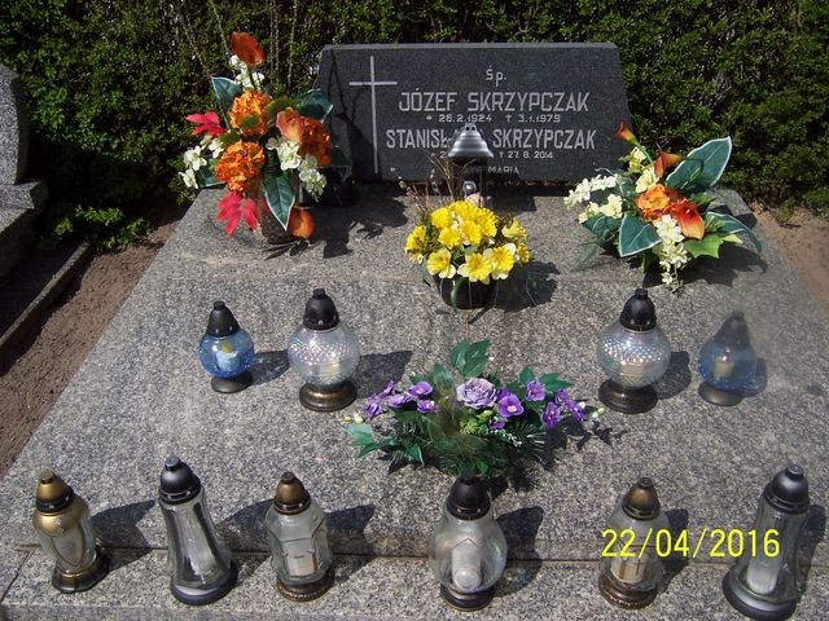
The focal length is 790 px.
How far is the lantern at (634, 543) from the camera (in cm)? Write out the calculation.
Endpoints: (645, 476), (626, 609)
True size ≈ 20.9 cm
Apparent size = √((645 - 626)² + (609 - 476)²) = 134 px
Depth = focal length · true size / apparent size = 790 · 20.9 / 134 = 123.2 cm
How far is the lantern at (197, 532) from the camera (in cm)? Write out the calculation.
Endpoints: (176, 456), (197, 605)
True size ≈ 24.0 cm
Apparent size = √((197 - 176)² + (605 - 456)²) = 150 px
Depth = focal length · true size / apparent size = 790 · 24.0 / 150 = 126.4 cm
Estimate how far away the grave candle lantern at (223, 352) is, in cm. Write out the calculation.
Endpoints: (213, 303), (250, 384)
True size ≈ 18.7 cm
Apparent size = √((250 - 213)² + (384 - 303)²) = 89 px
Depth = focal length · true size / apparent size = 790 · 18.7 / 89 = 166.0 cm
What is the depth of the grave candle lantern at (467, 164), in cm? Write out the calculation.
Endpoints: (475, 124), (463, 199)
True size ≈ 21.1 cm
Apparent size = √((475 - 463)² + (199 - 124)²) = 76 px
Depth = focal length · true size / apparent size = 790 · 21.1 / 76 = 219.3 cm
